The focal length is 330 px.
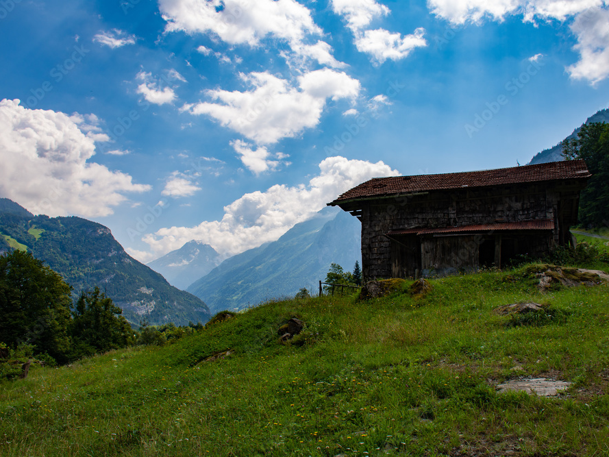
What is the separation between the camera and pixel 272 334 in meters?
11.2

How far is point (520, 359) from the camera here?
571 centimetres

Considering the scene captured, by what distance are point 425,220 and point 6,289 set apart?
111 ft

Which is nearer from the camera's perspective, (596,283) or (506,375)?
(506,375)

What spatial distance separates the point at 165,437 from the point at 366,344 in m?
4.52

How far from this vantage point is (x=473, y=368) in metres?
5.63

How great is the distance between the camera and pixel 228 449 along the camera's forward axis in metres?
4.62

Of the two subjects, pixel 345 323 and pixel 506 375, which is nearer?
pixel 506 375

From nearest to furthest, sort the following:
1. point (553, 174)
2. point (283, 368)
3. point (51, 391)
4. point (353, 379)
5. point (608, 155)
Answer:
point (353, 379) < point (283, 368) < point (51, 391) < point (553, 174) < point (608, 155)

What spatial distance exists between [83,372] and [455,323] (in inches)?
522

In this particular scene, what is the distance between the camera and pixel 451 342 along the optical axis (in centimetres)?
692

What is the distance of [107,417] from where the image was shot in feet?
22.9

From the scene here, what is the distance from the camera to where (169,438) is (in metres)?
5.16

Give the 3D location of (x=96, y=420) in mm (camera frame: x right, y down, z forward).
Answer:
(-4080, 3789, 6731)

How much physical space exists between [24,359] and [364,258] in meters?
16.9

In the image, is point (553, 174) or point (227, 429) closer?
point (227, 429)

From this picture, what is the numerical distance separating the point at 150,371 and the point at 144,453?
633 centimetres

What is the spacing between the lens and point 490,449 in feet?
12.1

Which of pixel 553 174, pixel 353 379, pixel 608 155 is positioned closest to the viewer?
pixel 353 379

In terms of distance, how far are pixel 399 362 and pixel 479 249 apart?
14.4 m

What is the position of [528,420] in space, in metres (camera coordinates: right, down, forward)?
(2.78, 2.38, 4.03)

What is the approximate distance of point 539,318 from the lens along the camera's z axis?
7475 millimetres

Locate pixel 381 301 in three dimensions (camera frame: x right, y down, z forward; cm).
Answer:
(293, 274, 1243)
